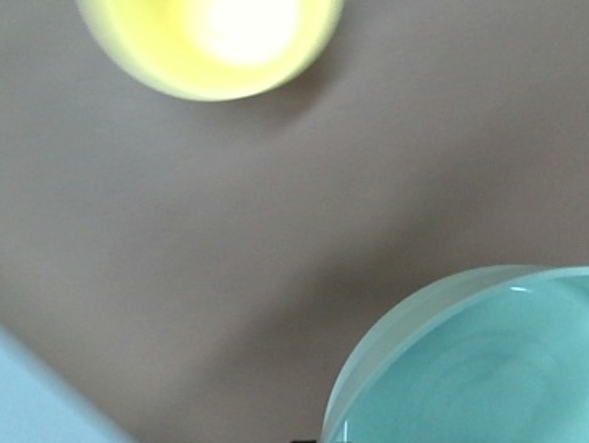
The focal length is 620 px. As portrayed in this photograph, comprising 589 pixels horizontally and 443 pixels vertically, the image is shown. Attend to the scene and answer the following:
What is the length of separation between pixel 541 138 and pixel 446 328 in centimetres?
13.5

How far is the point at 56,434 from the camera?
0.929 ft

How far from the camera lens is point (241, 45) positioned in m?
0.267

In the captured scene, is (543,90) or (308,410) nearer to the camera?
(543,90)

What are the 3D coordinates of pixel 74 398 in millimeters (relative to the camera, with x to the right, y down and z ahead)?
(-106, 86, 310)

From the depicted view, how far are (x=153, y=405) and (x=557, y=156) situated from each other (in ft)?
0.750

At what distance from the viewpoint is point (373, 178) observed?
0.933ft

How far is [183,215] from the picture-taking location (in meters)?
0.289

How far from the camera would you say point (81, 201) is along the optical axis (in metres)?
0.289

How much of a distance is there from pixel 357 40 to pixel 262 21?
0.041m

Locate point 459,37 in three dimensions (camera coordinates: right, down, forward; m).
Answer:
(0.073, -0.081, 0.270)

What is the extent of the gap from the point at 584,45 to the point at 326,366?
0.193 m

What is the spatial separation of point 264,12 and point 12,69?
0.359ft

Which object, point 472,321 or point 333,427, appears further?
point 472,321

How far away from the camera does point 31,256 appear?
0.967 feet

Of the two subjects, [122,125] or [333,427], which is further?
[122,125]

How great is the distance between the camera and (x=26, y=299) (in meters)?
0.299

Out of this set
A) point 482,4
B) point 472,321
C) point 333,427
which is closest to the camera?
point 333,427

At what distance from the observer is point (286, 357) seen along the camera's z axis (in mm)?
305

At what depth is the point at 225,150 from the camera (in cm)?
28.2

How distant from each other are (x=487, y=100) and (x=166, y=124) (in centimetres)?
14.3

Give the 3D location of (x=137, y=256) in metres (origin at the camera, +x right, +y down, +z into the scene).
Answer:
(-0.071, 0.016, 0.294)

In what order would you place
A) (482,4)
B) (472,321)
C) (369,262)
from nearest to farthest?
(472,321) → (482,4) → (369,262)
